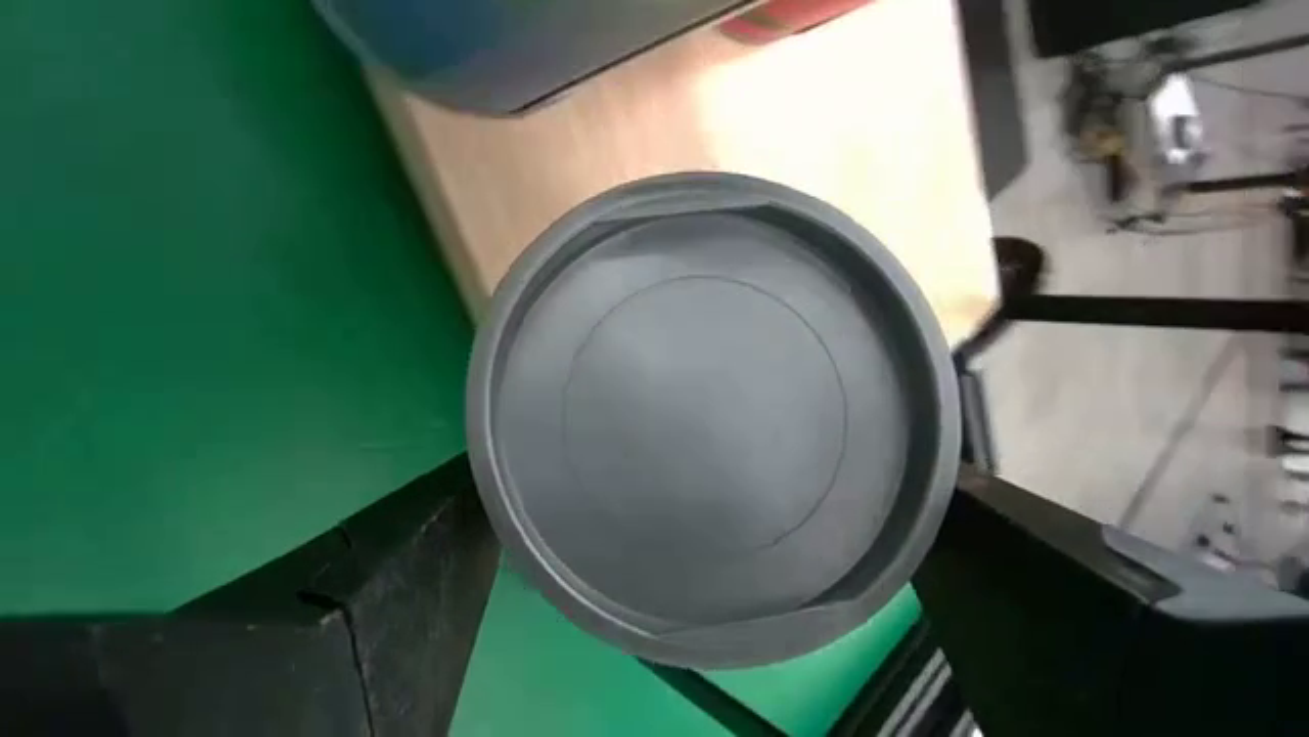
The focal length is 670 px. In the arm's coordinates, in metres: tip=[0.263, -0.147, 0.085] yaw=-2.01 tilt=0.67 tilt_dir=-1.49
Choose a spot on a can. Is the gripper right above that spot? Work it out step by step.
Can: pixel (714, 418)
Going straight down, the gripper lands at: (718, 483)
Gap right in the picture: about -0.011 m
Gap up in the picture: about 0.012 m
Picture right, in the arm's axes = (cos(yaw), sin(yaw)) = (cos(-2.01), sin(-2.01)) = (-0.425, -0.905)
Picture up, in the arm's axes = (-sin(yaw), cos(yaw)) = (0.905, -0.425)
Move = gap right * picture right + gap up * picture up = -0.011 * (-0.425, -0.905) + 0.012 * (0.905, -0.425) = (0.016, 0.005) m
Goal = tip + move = (0.263, -0.147) + (0.016, 0.005) = (0.279, -0.142) m
Length of the move = sqrt(0.016^2 + 0.005^2) = 0.017 m
Lined up (within 0.02 m)? 0.017 < 0.02, so yes
